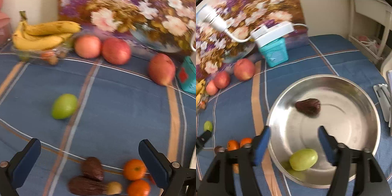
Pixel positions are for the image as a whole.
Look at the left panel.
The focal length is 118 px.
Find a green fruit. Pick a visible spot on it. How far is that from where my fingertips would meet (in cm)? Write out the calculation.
Where the fingertips would meet: at (88, 134), depth ≈ 13.1 cm
Green fruit: at (64, 106), depth ≈ 19.2 cm
Forward = object depth - fingertip depth = 19.2 - 13.1 = 6.1 cm
Right of the fingertips ≈ -3.9 cm
Down from the fingertips ≈ -3.1 cm
Distance = √(forward² + right² + down²) = √(6.1² + (-3.9)² + (-3.1)²) = 7.9 cm
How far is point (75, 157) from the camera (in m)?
0.176
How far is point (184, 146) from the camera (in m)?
0.174
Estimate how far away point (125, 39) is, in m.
0.283
